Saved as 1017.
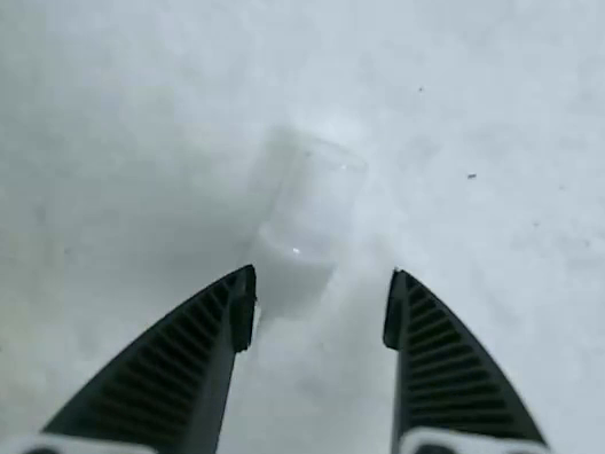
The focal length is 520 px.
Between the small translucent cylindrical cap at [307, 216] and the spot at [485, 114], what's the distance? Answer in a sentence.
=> I get 0.052 meters.
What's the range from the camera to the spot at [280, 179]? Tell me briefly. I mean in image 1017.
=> About 0.137 meters from the camera.
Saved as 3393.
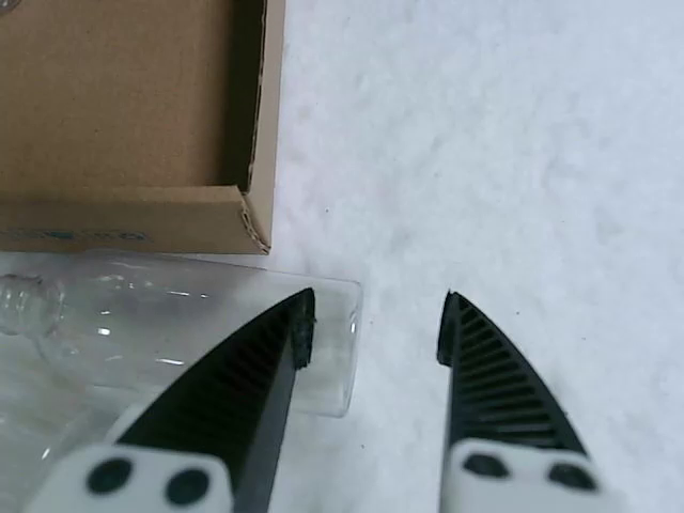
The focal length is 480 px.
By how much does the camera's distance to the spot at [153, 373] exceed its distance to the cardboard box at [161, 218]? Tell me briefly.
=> 0.027 meters, approximately.
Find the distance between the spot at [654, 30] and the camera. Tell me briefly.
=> About 0.216 meters.
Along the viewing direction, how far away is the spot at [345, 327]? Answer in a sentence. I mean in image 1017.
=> The depth is 0.153 meters.
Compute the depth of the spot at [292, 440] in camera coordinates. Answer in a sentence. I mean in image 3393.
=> Its depth is about 0.160 meters.
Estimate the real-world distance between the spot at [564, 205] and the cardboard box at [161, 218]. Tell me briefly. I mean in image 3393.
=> About 0.146 meters, straight-line.
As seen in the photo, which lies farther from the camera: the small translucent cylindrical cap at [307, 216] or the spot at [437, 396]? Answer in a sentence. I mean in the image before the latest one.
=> The small translucent cylindrical cap at [307, 216] is farther.
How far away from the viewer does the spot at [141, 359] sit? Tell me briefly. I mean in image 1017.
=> Roughly 0.099 meters.
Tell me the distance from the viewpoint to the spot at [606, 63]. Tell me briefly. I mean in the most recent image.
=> Somewhere near 0.210 meters.
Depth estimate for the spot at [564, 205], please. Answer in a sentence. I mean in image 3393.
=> The camera is 0.188 meters from the spot at [564, 205].
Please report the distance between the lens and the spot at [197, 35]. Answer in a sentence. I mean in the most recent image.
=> I'd say 0.208 meters.
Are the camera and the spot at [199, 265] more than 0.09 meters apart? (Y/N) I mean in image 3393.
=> Y.
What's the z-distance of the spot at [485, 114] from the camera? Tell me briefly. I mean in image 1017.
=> 0.130 meters from the camera.
